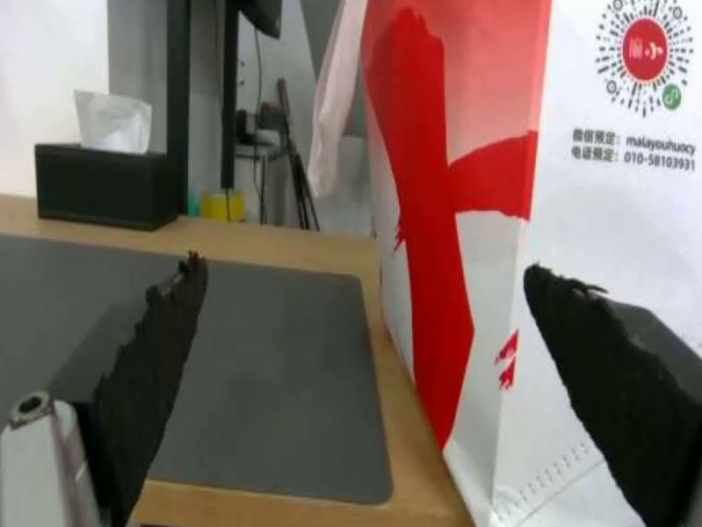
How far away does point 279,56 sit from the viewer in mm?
2666

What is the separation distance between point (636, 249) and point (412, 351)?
5.13 inches

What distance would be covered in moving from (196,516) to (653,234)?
0.267 meters

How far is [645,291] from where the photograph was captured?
0.208 meters

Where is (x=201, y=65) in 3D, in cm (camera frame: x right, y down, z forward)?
(-42.0, -41.5, 117.4)

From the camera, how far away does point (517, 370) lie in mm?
216

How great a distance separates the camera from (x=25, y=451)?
0.060 metres

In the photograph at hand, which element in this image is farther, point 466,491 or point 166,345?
point 466,491

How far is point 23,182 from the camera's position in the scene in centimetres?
84.0

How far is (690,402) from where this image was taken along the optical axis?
0.250ft

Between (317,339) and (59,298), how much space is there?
27.3cm

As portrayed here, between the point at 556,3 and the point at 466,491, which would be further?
the point at 466,491

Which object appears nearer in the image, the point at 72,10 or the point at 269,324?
the point at 269,324

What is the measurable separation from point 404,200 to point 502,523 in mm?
148

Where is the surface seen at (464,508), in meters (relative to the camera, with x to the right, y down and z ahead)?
(0.068, 0.111, 0.257)

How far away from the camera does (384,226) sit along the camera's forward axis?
30.5 centimetres

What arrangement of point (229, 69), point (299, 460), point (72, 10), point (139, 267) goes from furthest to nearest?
1. point (229, 69)
2. point (72, 10)
3. point (139, 267)
4. point (299, 460)

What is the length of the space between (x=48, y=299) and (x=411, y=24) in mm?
408

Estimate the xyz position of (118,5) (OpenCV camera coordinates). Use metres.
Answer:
(-0.467, -0.387, 0.832)

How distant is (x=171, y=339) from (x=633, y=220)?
0.207 meters

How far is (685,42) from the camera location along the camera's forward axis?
20.4 centimetres

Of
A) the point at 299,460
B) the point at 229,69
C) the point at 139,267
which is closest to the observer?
the point at 299,460

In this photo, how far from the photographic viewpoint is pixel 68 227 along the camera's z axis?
66.2 cm
